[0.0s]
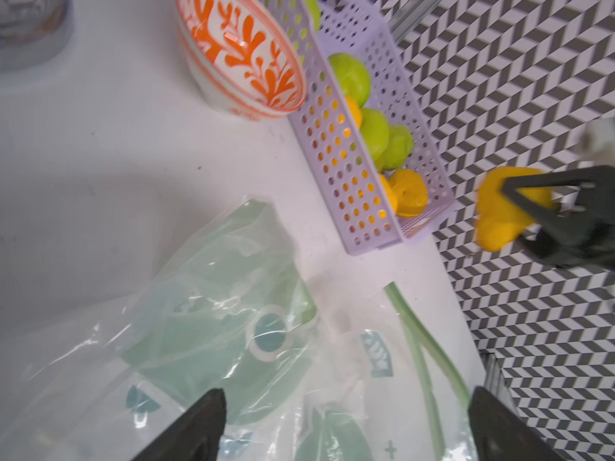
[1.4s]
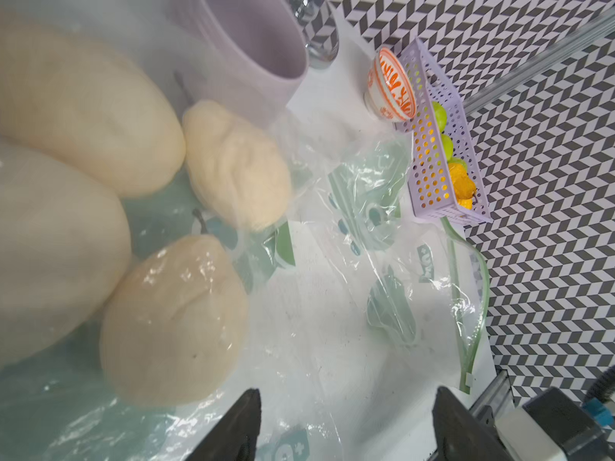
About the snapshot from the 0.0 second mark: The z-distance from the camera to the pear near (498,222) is 249 millimetres.
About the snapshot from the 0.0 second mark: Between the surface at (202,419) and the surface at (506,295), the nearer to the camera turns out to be the surface at (202,419).
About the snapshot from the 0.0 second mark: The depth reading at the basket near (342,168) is 280 millimetres.
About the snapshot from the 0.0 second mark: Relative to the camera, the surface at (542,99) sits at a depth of 434 millimetres.
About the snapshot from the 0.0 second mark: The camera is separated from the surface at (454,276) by 593 millimetres.
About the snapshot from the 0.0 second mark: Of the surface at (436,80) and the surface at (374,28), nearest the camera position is the surface at (374,28).
